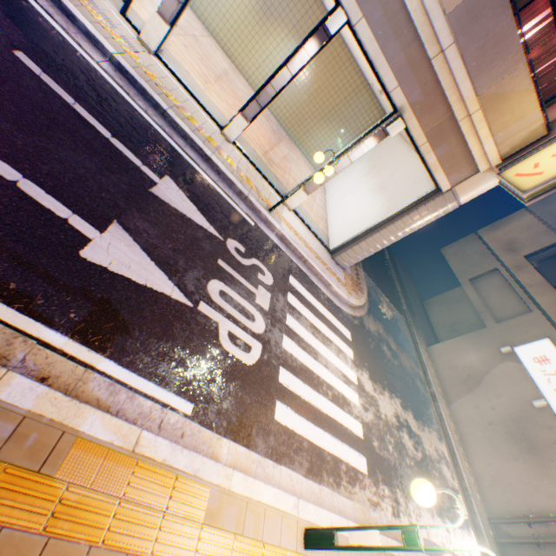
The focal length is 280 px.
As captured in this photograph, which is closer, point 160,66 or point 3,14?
point 3,14

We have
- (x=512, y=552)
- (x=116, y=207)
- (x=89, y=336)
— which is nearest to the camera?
(x=89, y=336)

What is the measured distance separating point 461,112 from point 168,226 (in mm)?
8034

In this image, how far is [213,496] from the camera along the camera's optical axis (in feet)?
10.9

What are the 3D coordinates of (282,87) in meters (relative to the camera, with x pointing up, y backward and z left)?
(5.18, -7.55, -0.13)

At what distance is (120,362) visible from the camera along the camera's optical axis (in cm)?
343

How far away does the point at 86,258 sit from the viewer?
371 cm

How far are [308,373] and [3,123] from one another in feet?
21.9

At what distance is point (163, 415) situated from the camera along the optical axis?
3.51 metres

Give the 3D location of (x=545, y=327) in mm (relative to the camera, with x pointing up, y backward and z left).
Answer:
(-2377, -13461, -12935)

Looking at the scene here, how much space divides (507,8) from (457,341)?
47.9 ft

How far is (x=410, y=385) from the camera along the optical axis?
11750 millimetres

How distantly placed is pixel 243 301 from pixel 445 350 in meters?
14.9

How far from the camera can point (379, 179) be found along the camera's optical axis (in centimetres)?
1226

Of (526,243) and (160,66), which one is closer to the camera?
(160,66)

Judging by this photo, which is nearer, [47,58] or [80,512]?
[80,512]

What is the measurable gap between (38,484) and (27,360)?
112cm

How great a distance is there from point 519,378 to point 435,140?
11935 mm

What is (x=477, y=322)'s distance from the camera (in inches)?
795

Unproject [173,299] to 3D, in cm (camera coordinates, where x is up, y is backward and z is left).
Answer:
(-34, -448, 169)

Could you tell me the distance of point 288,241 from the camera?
8.62m

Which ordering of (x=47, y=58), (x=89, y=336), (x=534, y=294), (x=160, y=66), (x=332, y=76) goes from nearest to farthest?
(x=89, y=336) < (x=47, y=58) < (x=160, y=66) < (x=332, y=76) < (x=534, y=294)

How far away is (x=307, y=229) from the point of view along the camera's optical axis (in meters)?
10.4
